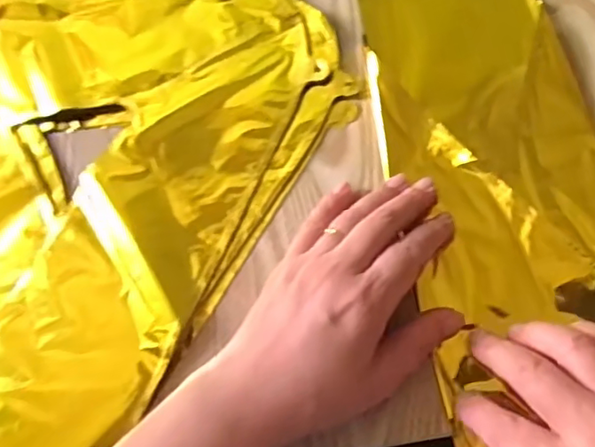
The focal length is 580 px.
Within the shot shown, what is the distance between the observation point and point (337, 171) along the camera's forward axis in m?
0.364

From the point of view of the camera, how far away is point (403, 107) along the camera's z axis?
0.357 m

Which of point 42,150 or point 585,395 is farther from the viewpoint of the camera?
point 42,150

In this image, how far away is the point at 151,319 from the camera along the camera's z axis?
1.165 feet

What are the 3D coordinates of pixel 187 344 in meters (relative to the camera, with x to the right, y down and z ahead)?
(-0.058, 0.066, 0.353)

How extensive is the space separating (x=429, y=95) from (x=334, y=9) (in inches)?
3.85

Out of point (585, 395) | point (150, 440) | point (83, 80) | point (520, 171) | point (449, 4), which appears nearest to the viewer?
point (585, 395)

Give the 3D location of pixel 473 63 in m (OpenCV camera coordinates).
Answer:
(0.115, -0.105, 0.356)

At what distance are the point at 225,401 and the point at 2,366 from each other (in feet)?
0.494

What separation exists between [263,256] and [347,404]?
0.348 ft

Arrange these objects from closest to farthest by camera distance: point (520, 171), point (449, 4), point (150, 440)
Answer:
1. point (150, 440)
2. point (520, 171)
3. point (449, 4)

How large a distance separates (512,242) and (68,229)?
0.900 feet

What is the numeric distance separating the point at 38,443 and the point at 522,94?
1.104 feet

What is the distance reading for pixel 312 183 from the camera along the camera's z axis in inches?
14.41

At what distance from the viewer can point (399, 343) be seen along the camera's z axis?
29.9 centimetres

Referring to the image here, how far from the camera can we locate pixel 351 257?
297 millimetres

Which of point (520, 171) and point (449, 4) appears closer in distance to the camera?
point (520, 171)

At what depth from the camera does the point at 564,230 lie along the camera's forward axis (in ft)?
1.020

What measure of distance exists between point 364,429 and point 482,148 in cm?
17.3

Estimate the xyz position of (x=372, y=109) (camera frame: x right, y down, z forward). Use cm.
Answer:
(4.9, -7.4, 36.4)

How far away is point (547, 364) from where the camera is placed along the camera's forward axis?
0.254 meters

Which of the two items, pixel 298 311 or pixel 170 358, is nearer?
pixel 298 311

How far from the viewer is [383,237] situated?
11.99 inches
